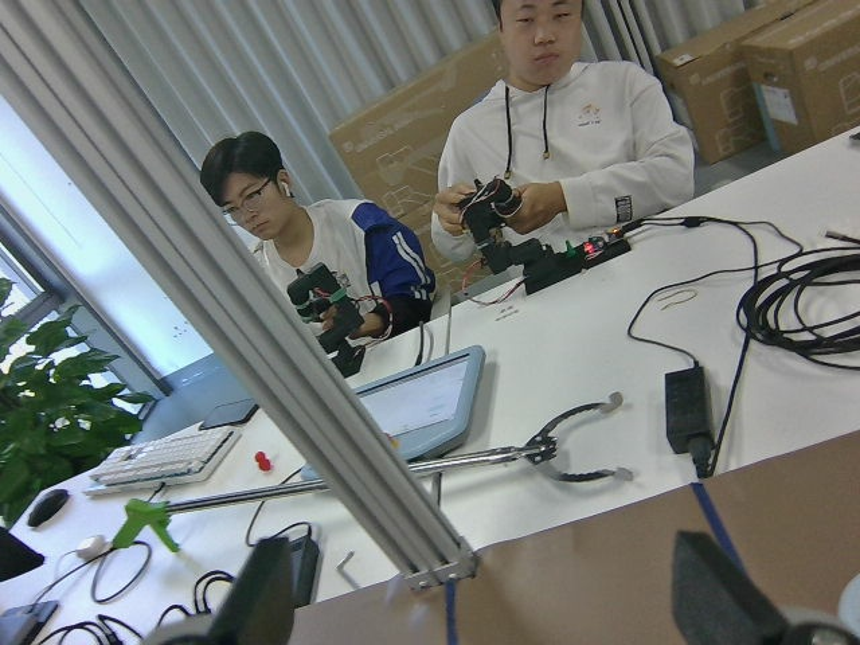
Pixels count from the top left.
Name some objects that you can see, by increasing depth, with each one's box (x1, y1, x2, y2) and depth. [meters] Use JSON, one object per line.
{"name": "black power adapter", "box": [665, 364, 714, 478], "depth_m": 0.688}
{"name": "coiled black cable", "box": [736, 247, 860, 371], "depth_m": 0.758}
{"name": "white keyboard", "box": [85, 426, 239, 496], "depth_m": 1.225}
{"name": "black smartphone", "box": [199, 399, 258, 430], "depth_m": 1.328}
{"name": "black computer mouse", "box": [27, 488, 70, 528], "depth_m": 1.437}
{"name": "cardboard box", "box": [657, 0, 816, 163], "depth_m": 2.660}

